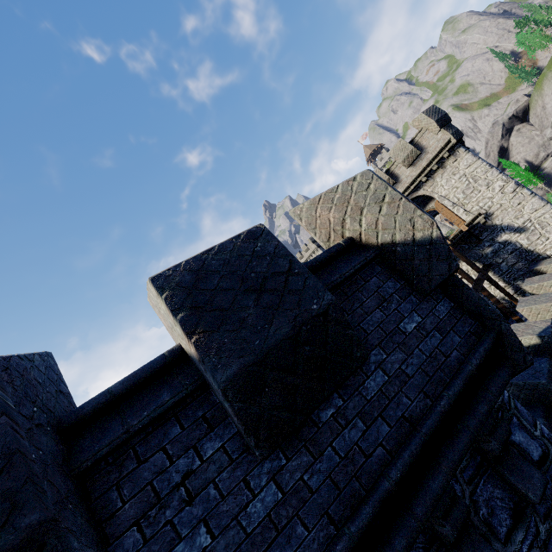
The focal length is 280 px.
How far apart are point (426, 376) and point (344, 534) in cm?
166

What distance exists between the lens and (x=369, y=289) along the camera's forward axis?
3484 mm

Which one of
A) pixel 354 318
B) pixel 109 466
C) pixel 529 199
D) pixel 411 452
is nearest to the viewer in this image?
pixel 109 466

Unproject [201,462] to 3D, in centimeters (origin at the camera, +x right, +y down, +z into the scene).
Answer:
(-61, 153, 226)

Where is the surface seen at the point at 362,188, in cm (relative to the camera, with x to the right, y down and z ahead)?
(123, -124, 392)

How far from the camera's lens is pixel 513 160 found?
215ft

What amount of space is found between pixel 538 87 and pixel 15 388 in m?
93.4

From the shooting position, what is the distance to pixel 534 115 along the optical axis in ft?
206

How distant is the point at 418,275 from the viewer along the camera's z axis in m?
3.58

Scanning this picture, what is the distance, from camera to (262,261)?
110 inches

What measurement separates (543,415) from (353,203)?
9.03m

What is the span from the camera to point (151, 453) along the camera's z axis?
224 cm

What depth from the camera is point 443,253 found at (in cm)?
347

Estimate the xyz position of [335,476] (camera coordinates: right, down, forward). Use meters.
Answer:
(0.51, 1.72, 2.36)

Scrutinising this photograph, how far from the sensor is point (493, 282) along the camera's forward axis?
17.1 meters

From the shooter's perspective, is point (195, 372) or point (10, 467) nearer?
point (10, 467)

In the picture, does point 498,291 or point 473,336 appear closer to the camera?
point 473,336

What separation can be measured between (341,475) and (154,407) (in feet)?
5.57

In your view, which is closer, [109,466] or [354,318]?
[109,466]

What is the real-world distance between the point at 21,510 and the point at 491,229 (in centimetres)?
2436

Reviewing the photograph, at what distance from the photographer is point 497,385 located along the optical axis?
10.3 feet

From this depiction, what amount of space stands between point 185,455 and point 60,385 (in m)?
1.58

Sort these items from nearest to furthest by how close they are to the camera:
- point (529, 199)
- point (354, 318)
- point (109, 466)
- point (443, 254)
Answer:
1. point (109, 466)
2. point (354, 318)
3. point (443, 254)
4. point (529, 199)
